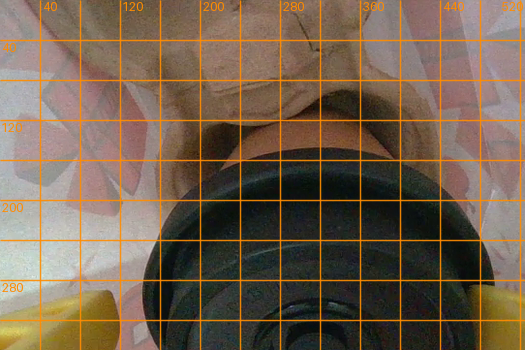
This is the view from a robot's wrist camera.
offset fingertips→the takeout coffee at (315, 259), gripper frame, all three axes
0.5 centimeters right, 2.1 centimeters up and 0.7 centimeters back in the gripper frame.
